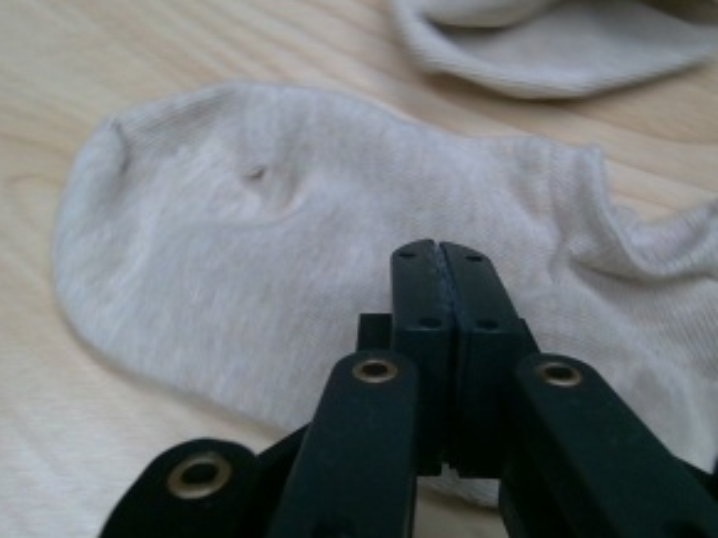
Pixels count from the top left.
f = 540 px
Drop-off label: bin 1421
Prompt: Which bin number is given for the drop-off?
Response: The drop-off is bin 1421.

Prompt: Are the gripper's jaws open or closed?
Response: The gripper's jaws are closed.

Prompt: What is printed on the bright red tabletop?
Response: The tabletop is pale wood-grained, not bright red.

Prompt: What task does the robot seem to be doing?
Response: It seems to be handling socks on a table, perhaps about to pick one up.

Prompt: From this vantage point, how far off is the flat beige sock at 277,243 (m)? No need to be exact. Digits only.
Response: 0.10

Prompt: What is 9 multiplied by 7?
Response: 63

